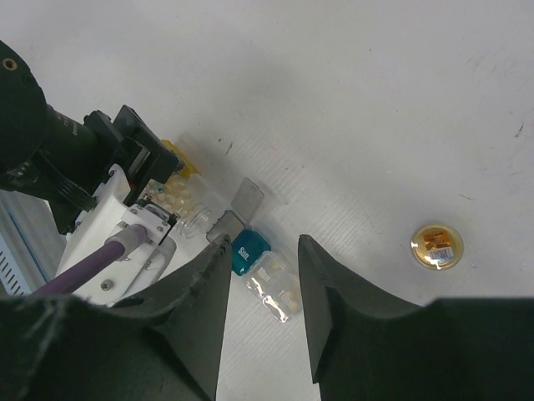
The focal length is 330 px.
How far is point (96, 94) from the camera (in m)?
0.440
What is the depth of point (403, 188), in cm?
28.9
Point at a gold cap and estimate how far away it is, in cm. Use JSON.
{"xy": [437, 246], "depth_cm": 25.9}
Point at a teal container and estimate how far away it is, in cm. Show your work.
Position in the image: (251, 250)
Opposite edges: (234, 239), (256, 262)
Apparent size = √((256 − 234)² + (262 − 239)²) = 32 px
Real size ≈ 3.1 cm
Depth = focal length × real size / apparent size = 330 × 3.1 / 32 = 32.0 cm
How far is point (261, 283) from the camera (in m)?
0.296
